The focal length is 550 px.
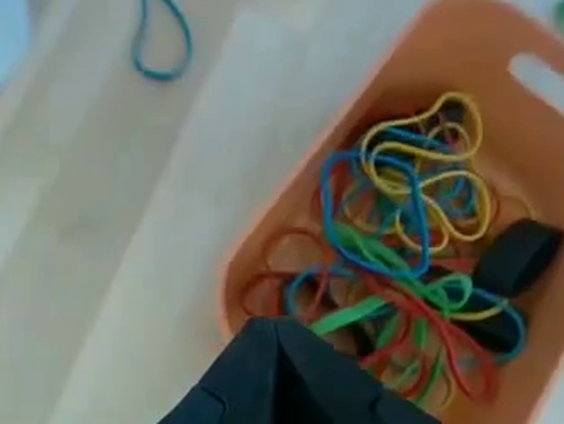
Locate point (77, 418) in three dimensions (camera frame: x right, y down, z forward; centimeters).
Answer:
(-9.1, 9.1, 22.7)

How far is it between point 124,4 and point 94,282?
15.8 cm

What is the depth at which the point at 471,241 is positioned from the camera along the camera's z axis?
0.969 ft

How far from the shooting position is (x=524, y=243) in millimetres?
288

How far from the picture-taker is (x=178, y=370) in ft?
0.810

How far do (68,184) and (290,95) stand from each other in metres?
0.131

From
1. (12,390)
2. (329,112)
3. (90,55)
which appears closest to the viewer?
(12,390)

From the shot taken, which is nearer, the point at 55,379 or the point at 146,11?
the point at 55,379

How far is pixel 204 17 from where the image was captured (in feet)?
1.030

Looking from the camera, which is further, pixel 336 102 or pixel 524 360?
pixel 336 102

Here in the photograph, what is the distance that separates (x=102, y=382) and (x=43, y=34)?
18.4 centimetres

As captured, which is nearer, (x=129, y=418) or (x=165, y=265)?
(x=129, y=418)

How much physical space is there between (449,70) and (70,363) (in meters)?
0.248

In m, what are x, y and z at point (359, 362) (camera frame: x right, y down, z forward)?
(0.036, 0.072, 0.265)

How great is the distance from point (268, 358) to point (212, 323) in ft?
0.591

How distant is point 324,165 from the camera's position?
275 mm

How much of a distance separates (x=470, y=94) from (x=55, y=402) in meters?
0.269

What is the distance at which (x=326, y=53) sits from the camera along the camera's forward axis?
0.329 metres

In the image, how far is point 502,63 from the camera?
0.305m

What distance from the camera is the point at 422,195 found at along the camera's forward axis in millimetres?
285

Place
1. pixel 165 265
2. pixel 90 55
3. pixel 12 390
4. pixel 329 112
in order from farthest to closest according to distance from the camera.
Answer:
pixel 329 112
pixel 90 55
pixel 165 265
pixel 12 390

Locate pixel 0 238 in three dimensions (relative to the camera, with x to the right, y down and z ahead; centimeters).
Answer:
(-13.3, 1.2, 24.2)

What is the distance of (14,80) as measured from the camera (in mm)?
270
